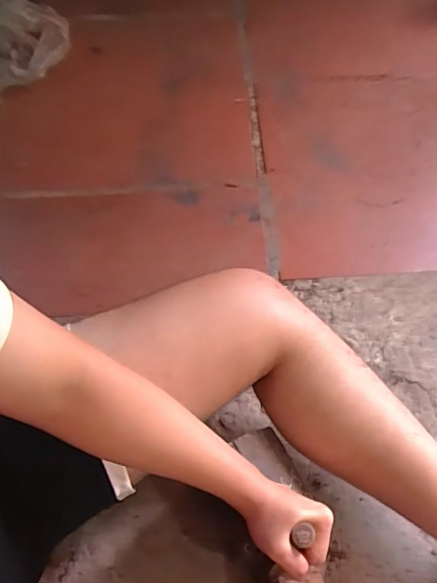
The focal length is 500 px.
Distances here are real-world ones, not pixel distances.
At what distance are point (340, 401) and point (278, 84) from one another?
0.728 metres

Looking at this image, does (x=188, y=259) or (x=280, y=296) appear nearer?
(x=280, y=296)

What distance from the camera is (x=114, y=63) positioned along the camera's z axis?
1093 millimetres

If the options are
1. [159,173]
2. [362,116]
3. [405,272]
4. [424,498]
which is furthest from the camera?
[362,116]

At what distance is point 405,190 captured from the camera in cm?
93.1

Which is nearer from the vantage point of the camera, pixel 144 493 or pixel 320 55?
pixel 144 493

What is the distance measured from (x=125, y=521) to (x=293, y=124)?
2.544ft

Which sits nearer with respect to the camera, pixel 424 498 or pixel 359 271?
pixel 424 498

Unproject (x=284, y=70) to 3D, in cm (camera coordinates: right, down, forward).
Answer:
(13.5, -43.3, 107.0)

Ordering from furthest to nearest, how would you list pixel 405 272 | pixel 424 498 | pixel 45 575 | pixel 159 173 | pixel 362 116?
pixel 362 116 > pixel 159 173 > pixel 405 272 > pixel 45 575 > pixel 424 498

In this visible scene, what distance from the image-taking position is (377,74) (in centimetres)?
108.5

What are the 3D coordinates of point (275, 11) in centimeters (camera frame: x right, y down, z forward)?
(12.4, -58.3, 115.3)

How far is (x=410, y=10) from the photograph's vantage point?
3.964 ft

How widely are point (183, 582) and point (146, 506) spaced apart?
0.353 feet

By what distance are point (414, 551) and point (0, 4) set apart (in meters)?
1.106

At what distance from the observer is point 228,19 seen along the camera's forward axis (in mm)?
1134

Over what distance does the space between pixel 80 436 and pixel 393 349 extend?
0.512 m

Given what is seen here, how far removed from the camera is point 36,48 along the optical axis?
1.005m

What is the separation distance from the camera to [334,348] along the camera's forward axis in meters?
0.589

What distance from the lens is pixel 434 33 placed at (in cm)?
115.7

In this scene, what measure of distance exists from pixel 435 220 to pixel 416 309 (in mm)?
195

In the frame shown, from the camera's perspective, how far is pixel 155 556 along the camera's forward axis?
1.992 ft

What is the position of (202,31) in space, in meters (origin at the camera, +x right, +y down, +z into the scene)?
(-0.029, -0.531, 1.136)
